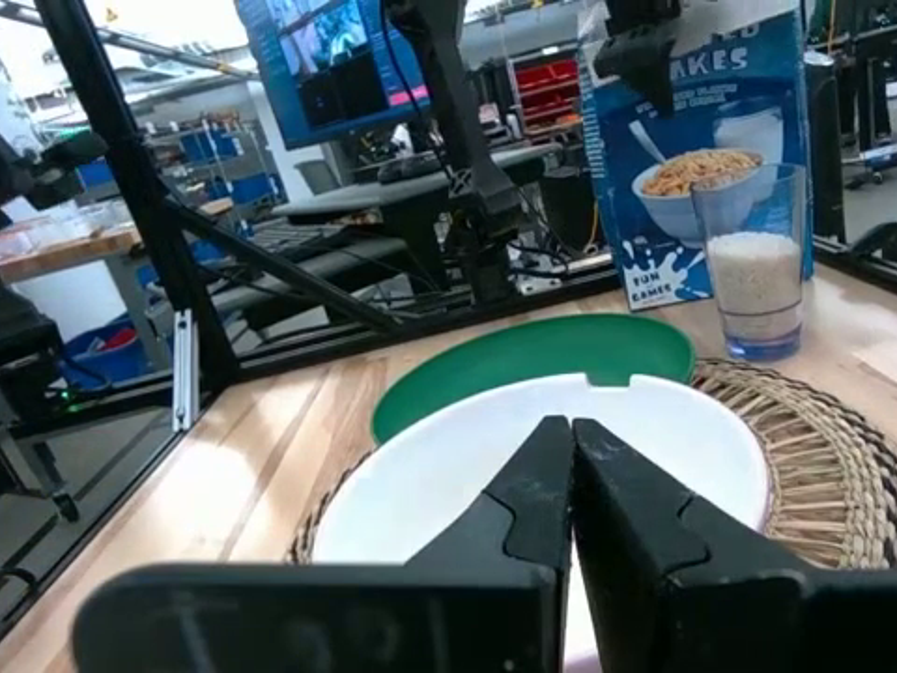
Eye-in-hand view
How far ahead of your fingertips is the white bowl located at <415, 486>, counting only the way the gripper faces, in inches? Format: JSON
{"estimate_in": 6.5}
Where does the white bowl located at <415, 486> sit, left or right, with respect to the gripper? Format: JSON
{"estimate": "left"}
